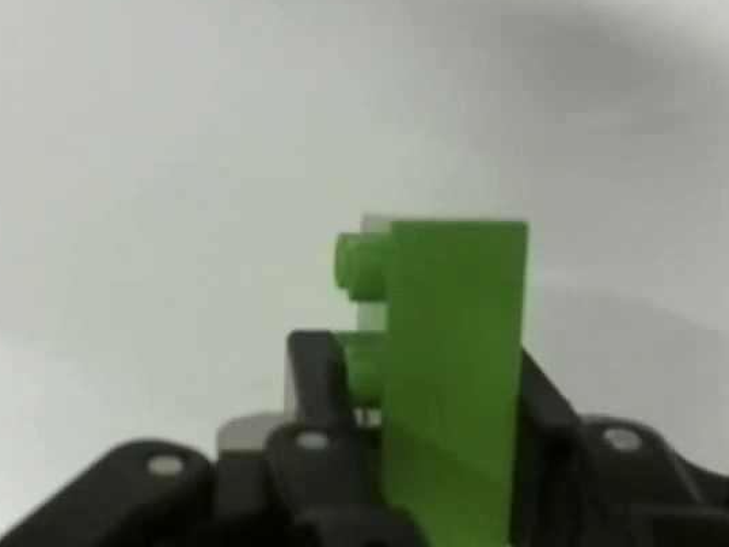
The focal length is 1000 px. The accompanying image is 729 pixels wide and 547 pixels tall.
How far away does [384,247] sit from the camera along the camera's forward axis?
150 mm

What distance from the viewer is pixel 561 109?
22.5 cm

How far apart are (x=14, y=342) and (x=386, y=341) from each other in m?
0.103

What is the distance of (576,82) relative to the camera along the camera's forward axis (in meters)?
0.225

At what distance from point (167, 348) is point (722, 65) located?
0.439 feet

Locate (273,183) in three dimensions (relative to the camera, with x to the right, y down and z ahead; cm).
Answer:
(-2.0, -1.9, 21.8)

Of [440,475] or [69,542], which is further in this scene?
[440,475]

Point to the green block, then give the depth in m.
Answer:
[456,300], 0.149 m

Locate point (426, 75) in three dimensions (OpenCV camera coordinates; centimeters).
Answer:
(1.3, -4.2, 22.0)

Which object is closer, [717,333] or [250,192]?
[250,192]

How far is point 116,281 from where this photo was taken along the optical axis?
8.46 inches

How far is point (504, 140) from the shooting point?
224mm

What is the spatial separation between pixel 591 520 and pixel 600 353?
12.0 cm

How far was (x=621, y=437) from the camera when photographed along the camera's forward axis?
0.133 metres

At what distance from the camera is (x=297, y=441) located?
4.95 inches

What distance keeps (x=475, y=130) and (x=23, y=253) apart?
102mm

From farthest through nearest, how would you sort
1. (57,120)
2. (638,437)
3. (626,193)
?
(626,193) > (57,120) > (638,437)

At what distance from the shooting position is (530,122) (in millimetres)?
225
